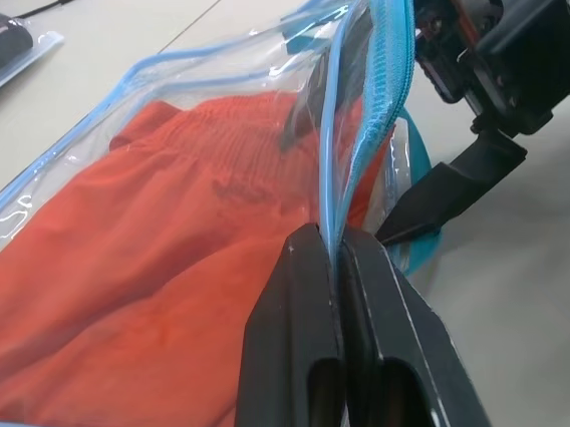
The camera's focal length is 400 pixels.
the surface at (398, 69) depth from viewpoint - 94 mm.
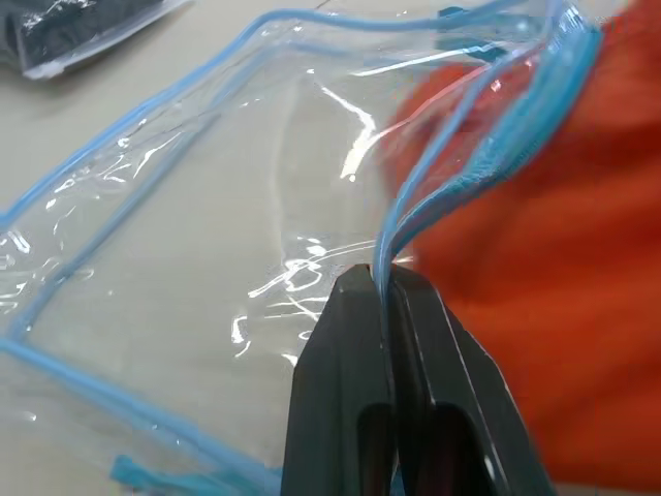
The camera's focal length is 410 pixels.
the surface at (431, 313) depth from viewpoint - 71 mm.
